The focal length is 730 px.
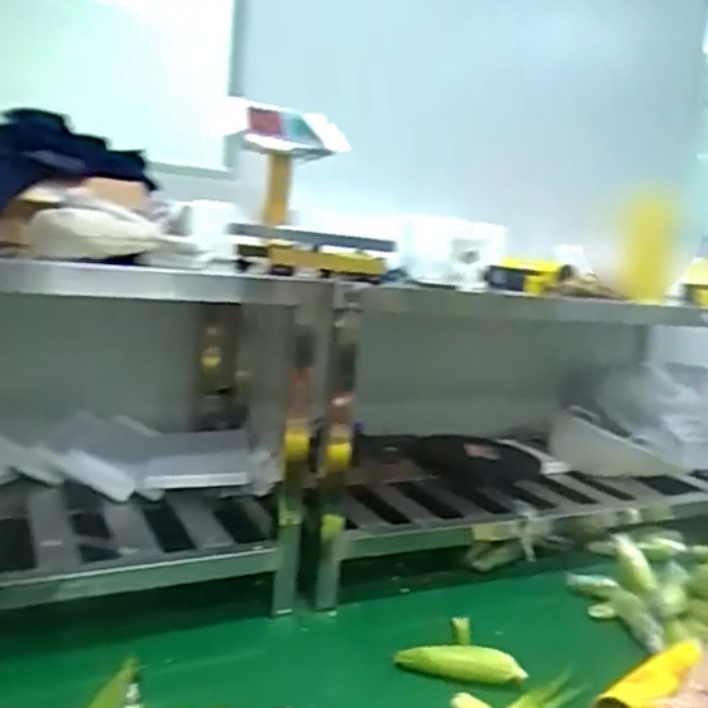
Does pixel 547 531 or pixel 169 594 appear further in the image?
pixel 547 531

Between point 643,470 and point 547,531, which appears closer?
point 547,531

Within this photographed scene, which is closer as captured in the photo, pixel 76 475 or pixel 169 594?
pixel 169 594

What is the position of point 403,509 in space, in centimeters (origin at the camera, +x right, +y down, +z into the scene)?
(15.0, 46.8, 218.2)

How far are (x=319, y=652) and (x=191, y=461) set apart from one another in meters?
0.644

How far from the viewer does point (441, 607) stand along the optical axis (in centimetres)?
178.1

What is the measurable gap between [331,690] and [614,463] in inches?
50.55

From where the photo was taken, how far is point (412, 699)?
4.664 feet

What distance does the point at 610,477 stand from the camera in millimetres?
2344

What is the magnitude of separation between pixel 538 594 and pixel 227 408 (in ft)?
3.564

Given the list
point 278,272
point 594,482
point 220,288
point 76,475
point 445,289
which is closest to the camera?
point 220,288

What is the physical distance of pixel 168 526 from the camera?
1948 millimetres

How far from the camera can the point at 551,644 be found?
5.602 ft

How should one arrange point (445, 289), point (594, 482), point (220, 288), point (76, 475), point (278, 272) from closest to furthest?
point (220, 288)
point (278, 272)
point (445, 289)
point (76, 475)
point (594, 482)

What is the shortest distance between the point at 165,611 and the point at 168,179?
122.0cm

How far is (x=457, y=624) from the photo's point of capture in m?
1.670

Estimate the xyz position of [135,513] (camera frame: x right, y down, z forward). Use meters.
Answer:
(-0.570, 0.417, 1.910)

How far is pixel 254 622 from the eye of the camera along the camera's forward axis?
5.410 feet

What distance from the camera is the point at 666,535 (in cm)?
224.6

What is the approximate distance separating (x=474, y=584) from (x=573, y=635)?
1.043 feet

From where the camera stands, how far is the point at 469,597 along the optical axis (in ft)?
6.051

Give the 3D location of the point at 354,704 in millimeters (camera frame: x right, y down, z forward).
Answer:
(0, 683, 1410)

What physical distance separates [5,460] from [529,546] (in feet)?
4.551
